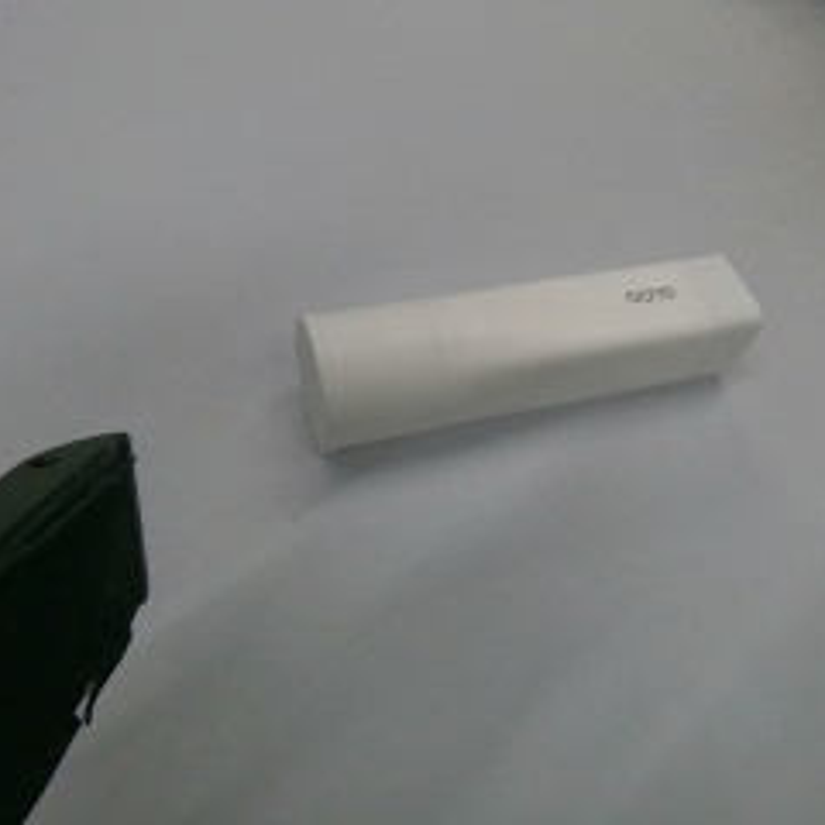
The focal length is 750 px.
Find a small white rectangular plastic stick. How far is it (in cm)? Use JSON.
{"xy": [527, 348], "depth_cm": 13.7}
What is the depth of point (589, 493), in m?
0.14
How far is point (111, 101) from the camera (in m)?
0.19
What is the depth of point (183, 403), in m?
0.15
